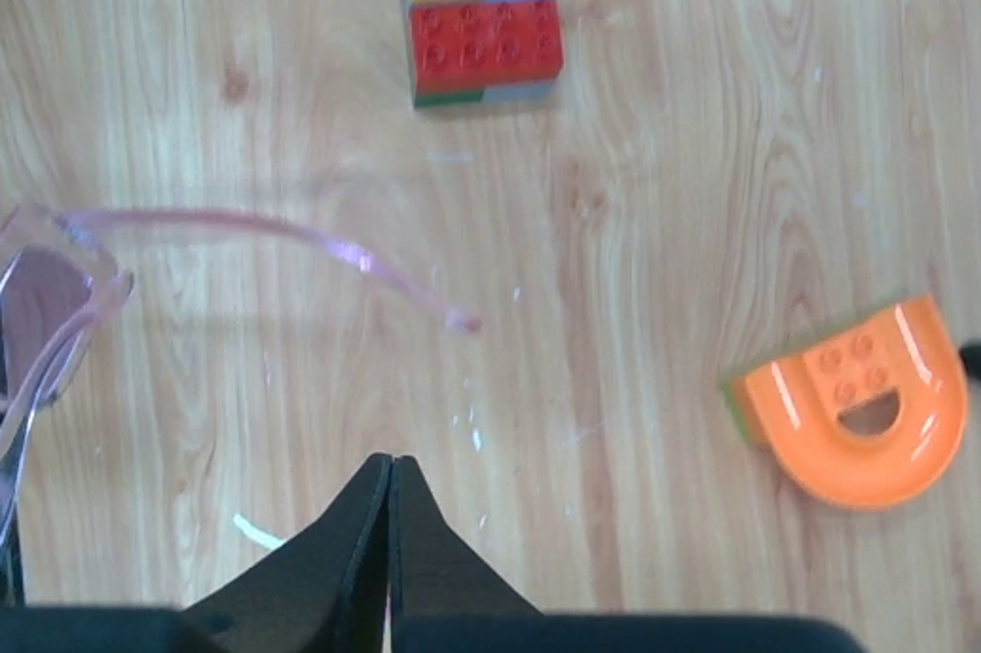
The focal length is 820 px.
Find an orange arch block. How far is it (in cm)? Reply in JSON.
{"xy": [885, 359], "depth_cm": 36.3}
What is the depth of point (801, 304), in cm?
39.2
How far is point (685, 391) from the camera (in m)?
0.39
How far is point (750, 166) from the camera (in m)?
0.39
